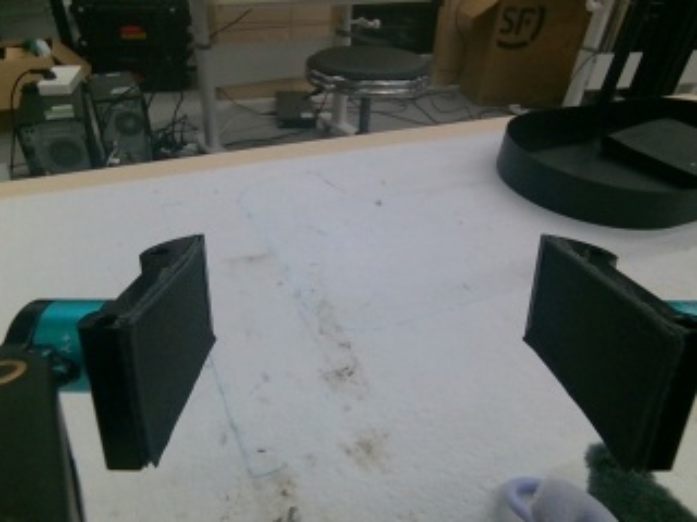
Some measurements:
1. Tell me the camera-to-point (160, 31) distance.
Approx. 2.11 meters
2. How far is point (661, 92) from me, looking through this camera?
Approx. 1.40 meters
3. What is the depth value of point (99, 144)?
Approx. 1.31 meters
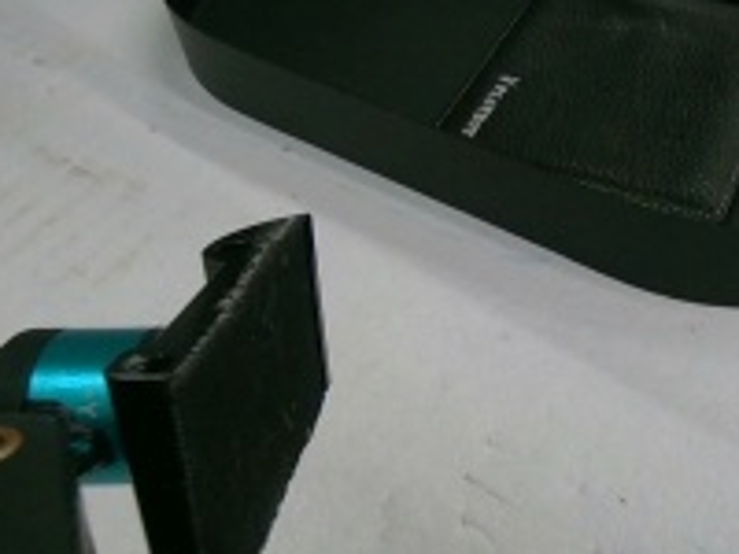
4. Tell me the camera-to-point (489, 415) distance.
Approx. 0.20 meters
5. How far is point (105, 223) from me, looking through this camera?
Approx. 0.26 meters
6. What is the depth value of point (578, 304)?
Approx. 0.21 meters
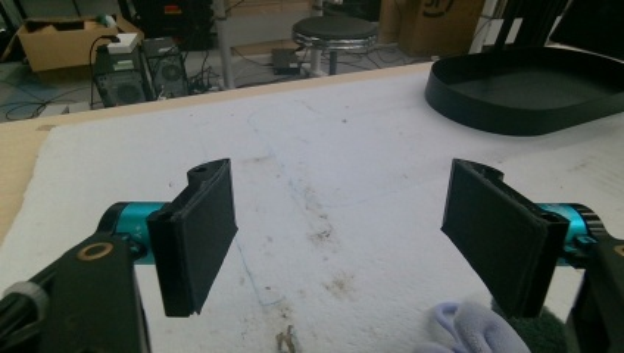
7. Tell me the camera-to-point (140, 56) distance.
Approx. 1.29 meters
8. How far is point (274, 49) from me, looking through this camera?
Approx. 2.24 meters
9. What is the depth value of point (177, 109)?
Approx. 0.34 meters
